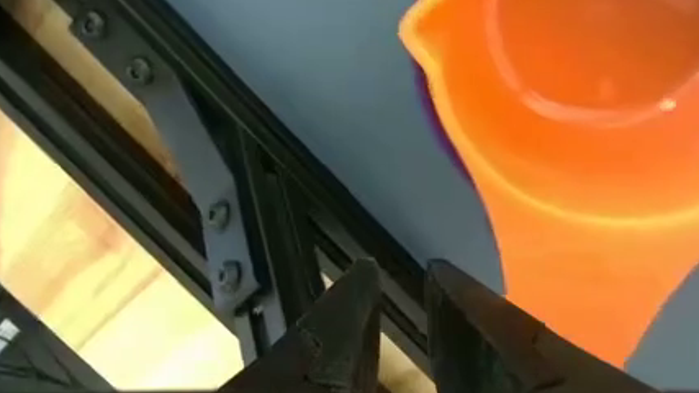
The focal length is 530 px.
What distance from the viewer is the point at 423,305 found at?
16.5cm

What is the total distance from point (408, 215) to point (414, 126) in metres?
0.030

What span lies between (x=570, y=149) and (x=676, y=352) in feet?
0.248

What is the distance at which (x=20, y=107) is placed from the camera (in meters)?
0.167

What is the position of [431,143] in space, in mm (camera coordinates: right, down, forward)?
(24, -16, 158)

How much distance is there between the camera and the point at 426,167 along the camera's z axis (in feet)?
0.531

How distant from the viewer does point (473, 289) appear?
8.9cm

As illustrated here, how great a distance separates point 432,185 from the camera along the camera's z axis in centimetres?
16.4

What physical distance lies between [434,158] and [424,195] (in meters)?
0.013

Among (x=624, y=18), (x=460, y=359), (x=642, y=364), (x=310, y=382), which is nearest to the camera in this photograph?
(x=310, y=382)

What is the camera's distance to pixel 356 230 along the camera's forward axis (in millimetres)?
165

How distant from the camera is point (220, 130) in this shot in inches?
6.01

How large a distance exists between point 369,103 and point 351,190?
3.0 cm

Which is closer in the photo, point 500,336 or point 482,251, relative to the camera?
point 500,336

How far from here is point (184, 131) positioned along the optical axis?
14.9 cm

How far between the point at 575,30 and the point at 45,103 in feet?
0.516

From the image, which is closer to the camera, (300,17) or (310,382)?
(310,382)

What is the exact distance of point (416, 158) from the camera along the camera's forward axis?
0.161 m

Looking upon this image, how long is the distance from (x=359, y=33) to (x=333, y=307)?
0.092 metres

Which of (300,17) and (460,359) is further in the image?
(300,17)

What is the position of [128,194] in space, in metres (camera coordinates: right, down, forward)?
(-0.071, -0.001, 0.171)

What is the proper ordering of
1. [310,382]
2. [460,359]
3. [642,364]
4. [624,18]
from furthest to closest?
[642,364] > [624,18] > [460,359] > [310,382]

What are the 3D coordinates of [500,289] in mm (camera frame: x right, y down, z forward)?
(49, 30, 172)
